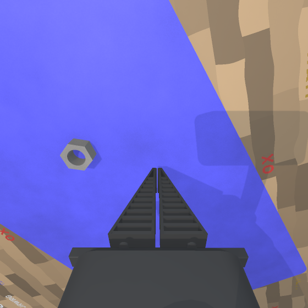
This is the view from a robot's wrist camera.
The z-distance from the camera to the nut at 75,160 is 0.174 m.
Measured from the camera, the spot at 79,138 is 0.170 m away.
The estimated depth of the spot at 13,149 from the camera is 0.175 m.
The camera is separated from the spot at 279,53 by 0.140 m.
